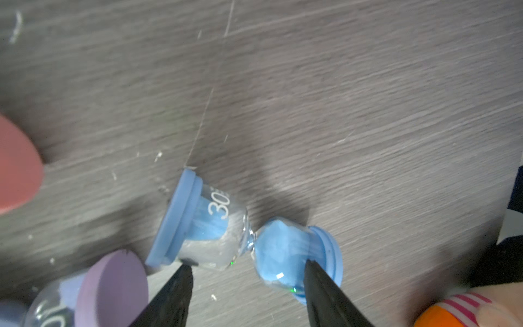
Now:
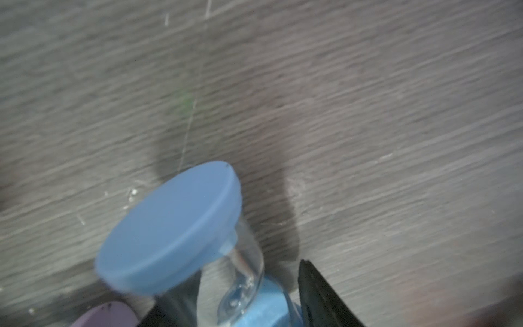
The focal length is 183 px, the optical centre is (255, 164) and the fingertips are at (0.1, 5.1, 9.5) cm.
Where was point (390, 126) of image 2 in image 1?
[342, 119]
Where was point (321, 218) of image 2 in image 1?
[297, 186]
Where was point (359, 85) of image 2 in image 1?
[321, 89]
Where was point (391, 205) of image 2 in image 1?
[346, 179]
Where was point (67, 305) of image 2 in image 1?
[85, 256]
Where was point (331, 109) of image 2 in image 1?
[303, 103]
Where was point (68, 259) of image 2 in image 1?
[96, 210]
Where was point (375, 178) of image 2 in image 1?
[335, 156]
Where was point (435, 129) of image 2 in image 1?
[373, 123]
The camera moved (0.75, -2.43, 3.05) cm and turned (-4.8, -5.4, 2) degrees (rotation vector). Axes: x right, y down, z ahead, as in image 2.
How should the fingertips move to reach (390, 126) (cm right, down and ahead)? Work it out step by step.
Match in image 1: (342, 119)
Lens distortion: small
Corrected for the turn = (342, 119) rotated by (4.8, 5.4, -2) degrees = (365, 96)
Shift in y = 96 - 126 = -30 px
Pixels from centre = 96 - 164 = -68 px
Depth = (focal length * move down - pixels from centre * move ahead) / shift = (183 * (-2.43) - (-68) * 3.05) / (-30) = (-444.69 - (-207.4)) / (-30) = -237.29 / (-30) = 7.9 cm
Right of the camera ~ 5.9 cm
Down from the camera ~ -1.5 cm
Offset = (right, down, depth) - fingertips = (5.9, -1.5, 7.9) - (0.1, 5.1, 9.5) = (5.8, -6.6, -1.6) cm
Between the fingers? no
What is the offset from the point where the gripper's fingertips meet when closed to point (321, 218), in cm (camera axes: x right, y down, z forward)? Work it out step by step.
Match in image 1: (297, 186)
Lens distortion: small
Corrected for the turn = (297, 186) rotated by (4.8, 5.4, -2) degrees = (316, 169)
Shift in y = 169 - 218 = -49 px
Pixels from centre = 169 - 164 = 5 px
Depth = (focal length * move down - pixels from centre * move ahead) / shift = (183 * (-2.43) - 5 * 3.05) / (-49) = (-444.69 - 15.25) / (-49) = -459.94 / (-49) = 9.4 cm
Right of the camera ~ 3.4 cm
Down from the camera ~ 2.6 cm
Offset = (right, down, depth) - fingertips = (3.4, 2.6, 9.4) - (0.1, 5.1, 9.5) = (3.3, -2.5, -0.1) cm
Between the fingers? no
